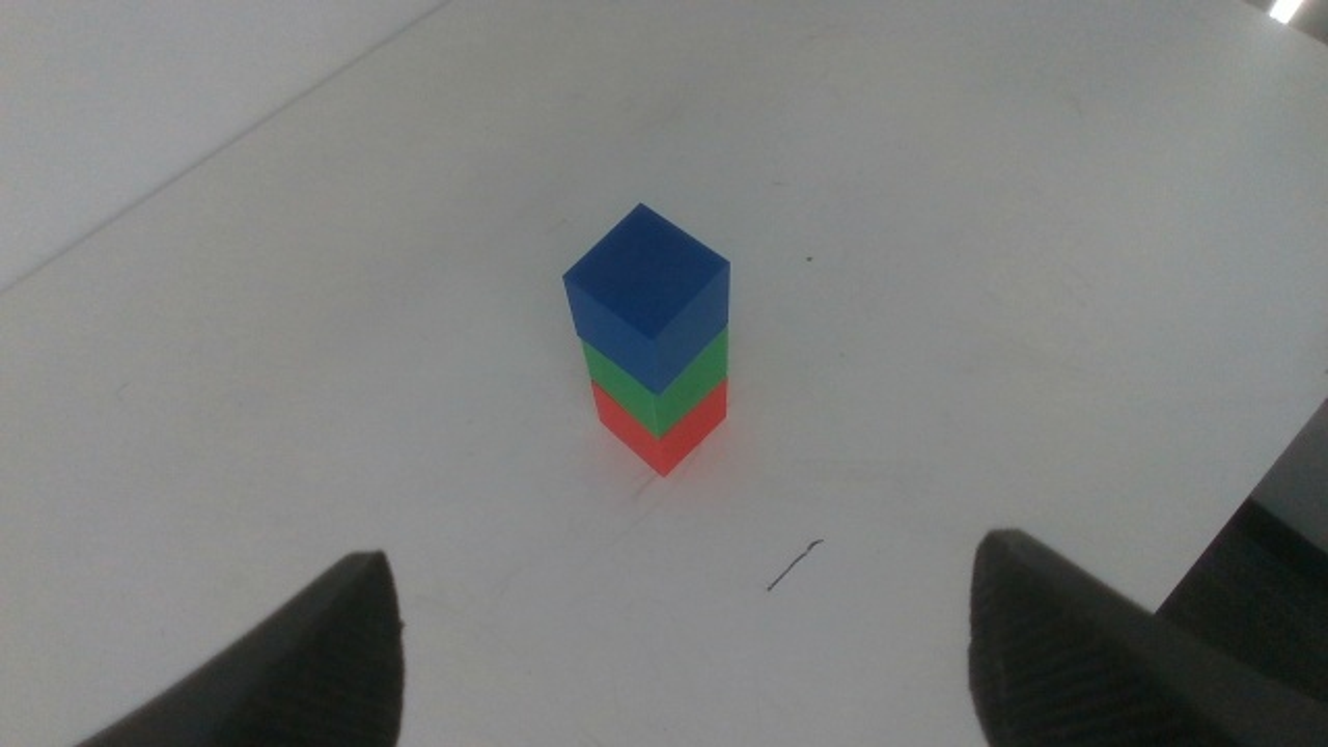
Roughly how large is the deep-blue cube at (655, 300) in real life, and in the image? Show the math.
Physical size ≈ 6.5 cm
Edges: (597, 242), (703, 348)
Size in the image = √((703 - 597)² + (348 - 242)²) = 150 px
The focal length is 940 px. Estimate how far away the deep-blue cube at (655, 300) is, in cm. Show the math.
Depth = focal length · physical size / size in the image = 940 · 6.5 / 150 = 40.7 cm
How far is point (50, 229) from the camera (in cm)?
59.1
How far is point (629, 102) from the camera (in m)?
0.670
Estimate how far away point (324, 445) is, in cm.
53.6
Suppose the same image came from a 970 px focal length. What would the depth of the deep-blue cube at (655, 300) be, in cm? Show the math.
Depth = focal length · physical size / size in the image = 970 · 6.5 / 150 = 42.0 cm
